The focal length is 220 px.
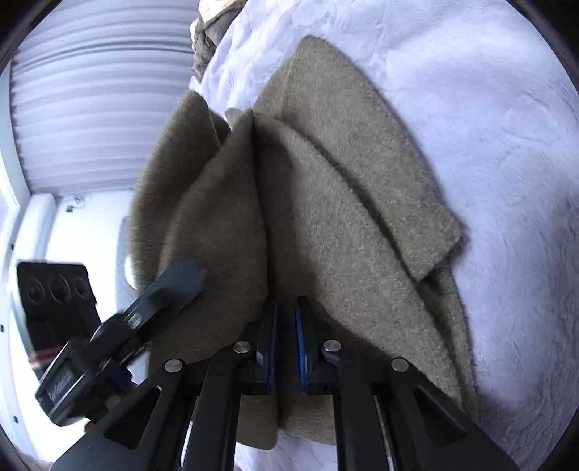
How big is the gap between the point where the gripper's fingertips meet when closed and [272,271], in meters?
0.024

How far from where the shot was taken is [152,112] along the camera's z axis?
1.393m

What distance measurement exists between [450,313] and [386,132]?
0.086 m

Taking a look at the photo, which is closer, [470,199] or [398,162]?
[470,199]

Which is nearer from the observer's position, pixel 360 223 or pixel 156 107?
pixel 360 223

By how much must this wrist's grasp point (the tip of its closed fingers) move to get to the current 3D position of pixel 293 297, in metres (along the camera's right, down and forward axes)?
(0.004, -0.008, -0.007)

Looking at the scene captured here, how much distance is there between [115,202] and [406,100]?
2.613 m

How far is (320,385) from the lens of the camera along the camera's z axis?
66 mm

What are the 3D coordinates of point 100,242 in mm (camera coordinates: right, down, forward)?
(-1694, -45, 1539)

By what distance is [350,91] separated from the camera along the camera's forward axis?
102 millimetres

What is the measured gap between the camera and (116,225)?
1.729m

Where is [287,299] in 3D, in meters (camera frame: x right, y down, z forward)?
(0.002, 0.030, 0.124)

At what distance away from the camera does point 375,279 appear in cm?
9.0

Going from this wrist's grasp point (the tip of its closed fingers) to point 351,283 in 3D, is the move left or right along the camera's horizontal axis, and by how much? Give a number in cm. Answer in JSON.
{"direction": "right", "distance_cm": 3.0}

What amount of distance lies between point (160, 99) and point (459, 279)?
2.077 meters

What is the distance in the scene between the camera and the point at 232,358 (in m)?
0.072

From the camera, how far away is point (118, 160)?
161.0 cm

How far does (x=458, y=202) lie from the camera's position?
0.217 feet

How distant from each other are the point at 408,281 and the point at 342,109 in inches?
3.87

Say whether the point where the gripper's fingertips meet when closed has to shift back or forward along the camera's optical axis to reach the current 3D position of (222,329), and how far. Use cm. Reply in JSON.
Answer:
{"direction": "back", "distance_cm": 2.3}

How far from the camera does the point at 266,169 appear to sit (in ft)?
0.488

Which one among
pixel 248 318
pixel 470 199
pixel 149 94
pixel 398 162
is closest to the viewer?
pixel 470 199

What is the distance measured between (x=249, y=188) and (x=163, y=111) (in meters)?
1.980

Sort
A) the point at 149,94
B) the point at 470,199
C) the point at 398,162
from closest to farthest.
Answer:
the point at 470,199 → the point at 398,162 → the point at 149,94

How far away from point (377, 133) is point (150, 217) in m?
0.126

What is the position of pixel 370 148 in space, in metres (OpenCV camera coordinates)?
(0.042, -0.049, 0.097)
